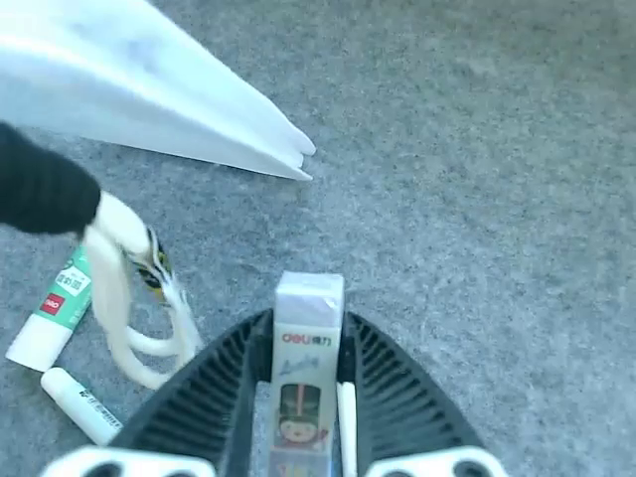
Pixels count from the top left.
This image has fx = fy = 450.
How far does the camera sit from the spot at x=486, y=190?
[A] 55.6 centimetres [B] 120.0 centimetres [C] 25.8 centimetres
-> C
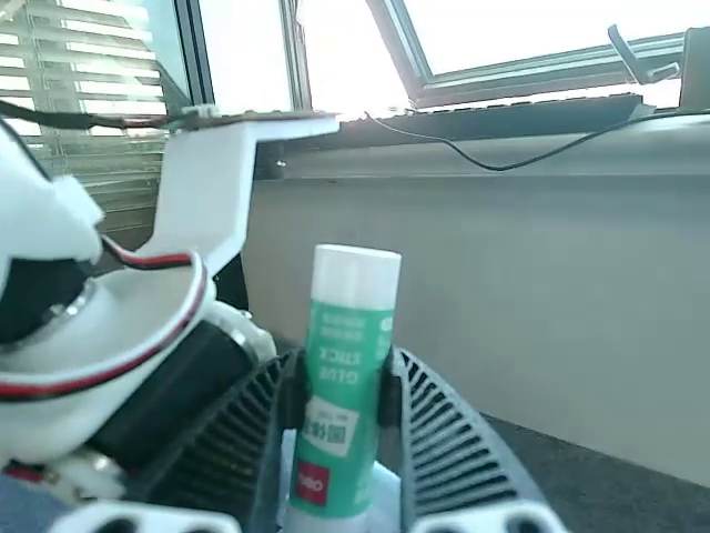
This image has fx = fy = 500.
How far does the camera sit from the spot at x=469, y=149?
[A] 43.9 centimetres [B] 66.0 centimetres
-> A
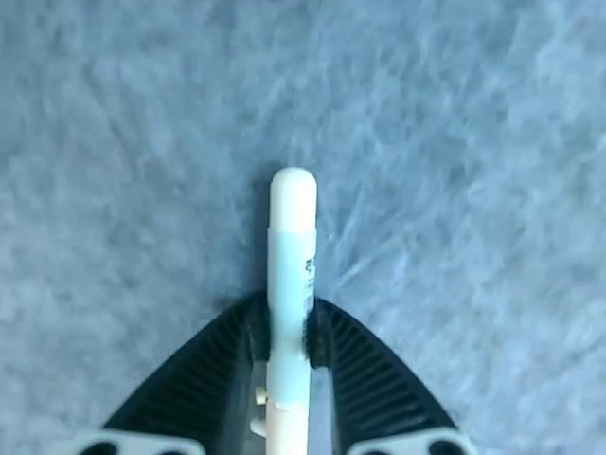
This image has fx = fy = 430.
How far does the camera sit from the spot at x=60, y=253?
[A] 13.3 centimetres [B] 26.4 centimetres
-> A
